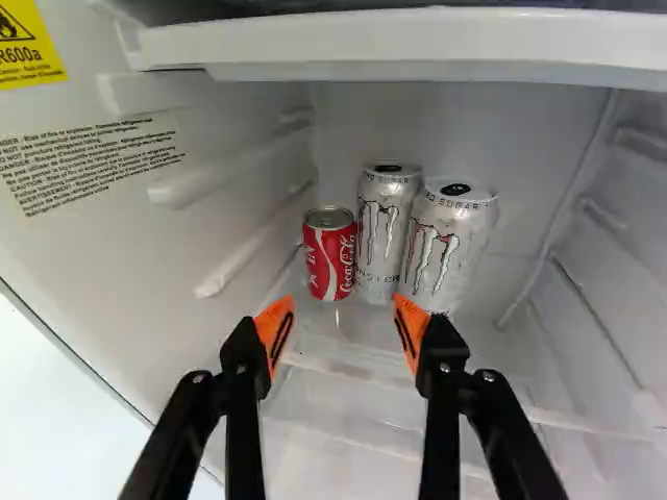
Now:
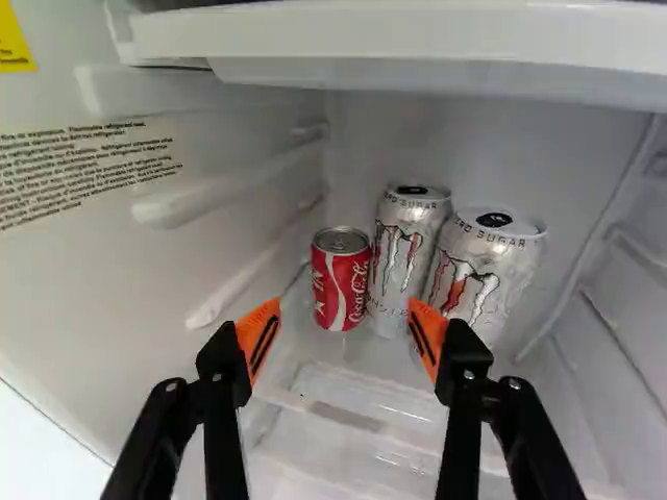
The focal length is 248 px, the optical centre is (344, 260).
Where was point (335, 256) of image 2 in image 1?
[323, 231]
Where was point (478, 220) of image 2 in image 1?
[442, 190]
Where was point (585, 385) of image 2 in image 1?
[556, 341]
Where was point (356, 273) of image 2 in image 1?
[344, 246]
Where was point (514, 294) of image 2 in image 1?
[475, 253]
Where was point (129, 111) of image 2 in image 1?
[141, 110]
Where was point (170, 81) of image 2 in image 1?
[171, 81]
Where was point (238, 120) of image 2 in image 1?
[229, 111]
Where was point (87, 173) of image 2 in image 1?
[111, 162]
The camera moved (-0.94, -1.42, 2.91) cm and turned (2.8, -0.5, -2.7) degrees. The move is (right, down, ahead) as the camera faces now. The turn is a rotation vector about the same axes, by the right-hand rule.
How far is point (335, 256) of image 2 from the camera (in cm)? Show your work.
Same point in image 1: (323, 231)
Lens distortion: small
Without the rotation = (323, 231) rotated by (-2.8, 0.5, 2.7) degrees = (326, 242)
Shift in y = 242 - 256 = -14 px
Pixels from centre = 242 - 260 = -18 px
Depth = (focal length * move down - pixels from centre * move ahead) / shift = (248 * (-1.42) - (-18) * 2.91) / (-14) = (-352.16 - (-52.38)) / (-14) = -299.78 / (-14) = 21.4 cm
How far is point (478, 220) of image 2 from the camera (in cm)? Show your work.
Same point in image 1: (442, 190)
Lens distortion: small
Without the rotation = (442, 190) rotated by (-2.8, 0.5, 2.7) degrees = (446, 207)
Shift in x = 446 - 478 = -32 px
Pixels from centre = 446 - 344 = 102 px
Depth = (focal length * move right - pixels from centre * move ahead) / shift = (248 * (-0.94) - 102 * 2.91) / (-32) = (-233.12 - 296.82) / (-32) = -529.94 / (-32) = 16.6 cm
